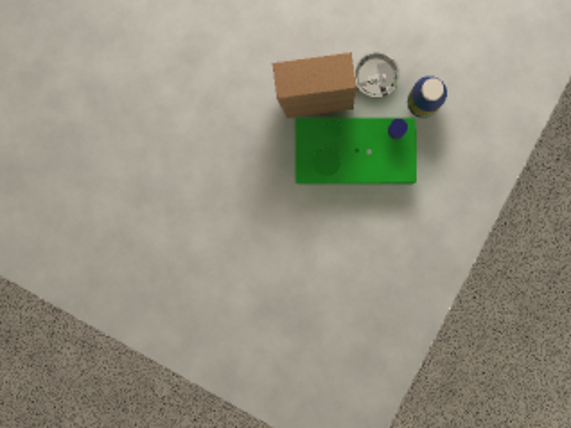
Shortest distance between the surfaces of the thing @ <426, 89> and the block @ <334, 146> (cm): 1.1
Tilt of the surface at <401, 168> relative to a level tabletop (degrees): 0
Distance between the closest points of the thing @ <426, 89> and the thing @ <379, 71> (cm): 2.3
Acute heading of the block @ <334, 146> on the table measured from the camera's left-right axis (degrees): 0
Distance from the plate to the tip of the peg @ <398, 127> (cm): 4.8
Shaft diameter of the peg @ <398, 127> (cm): 2.5
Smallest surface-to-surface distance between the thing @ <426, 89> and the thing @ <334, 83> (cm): 8.5
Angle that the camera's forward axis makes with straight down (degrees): 4
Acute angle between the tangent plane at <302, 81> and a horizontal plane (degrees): 0
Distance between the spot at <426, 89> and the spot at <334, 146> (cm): 16.3
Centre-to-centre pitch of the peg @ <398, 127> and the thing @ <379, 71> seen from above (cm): 9.6
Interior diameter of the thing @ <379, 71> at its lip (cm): 6.6
